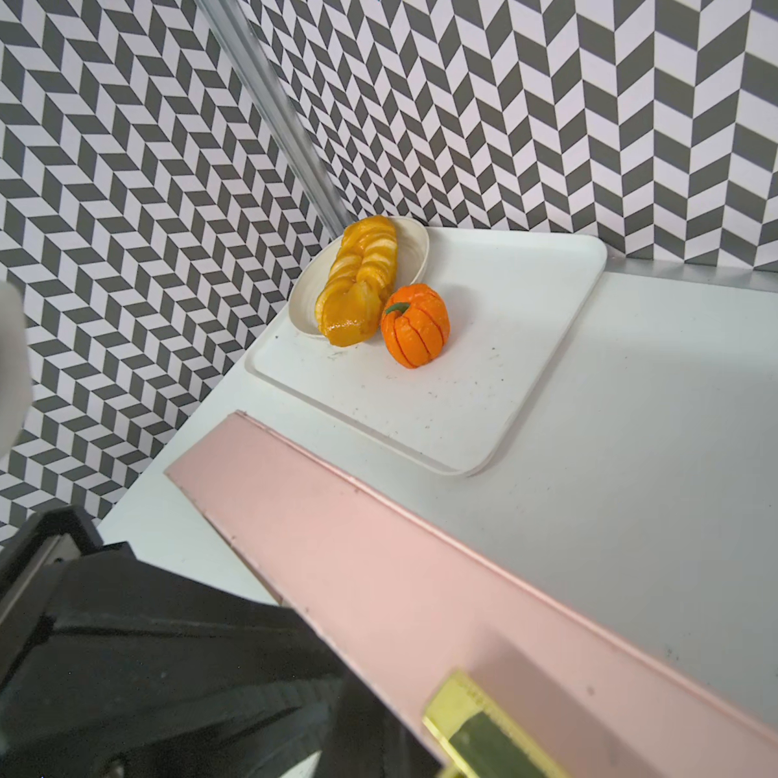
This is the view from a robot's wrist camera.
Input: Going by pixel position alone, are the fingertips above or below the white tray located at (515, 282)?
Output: below
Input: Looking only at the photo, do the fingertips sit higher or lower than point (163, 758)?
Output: higher
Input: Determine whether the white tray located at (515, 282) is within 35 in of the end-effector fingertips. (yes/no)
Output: yes
